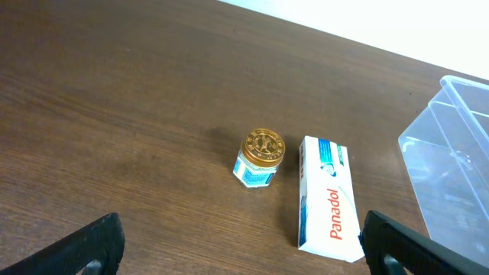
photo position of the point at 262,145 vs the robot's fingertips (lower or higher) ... higher
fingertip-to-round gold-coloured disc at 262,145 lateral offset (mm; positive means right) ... +16
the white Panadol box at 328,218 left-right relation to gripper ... right
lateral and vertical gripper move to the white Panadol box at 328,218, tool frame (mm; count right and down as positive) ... +74, +87
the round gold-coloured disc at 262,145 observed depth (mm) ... 224
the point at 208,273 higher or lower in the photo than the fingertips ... lower
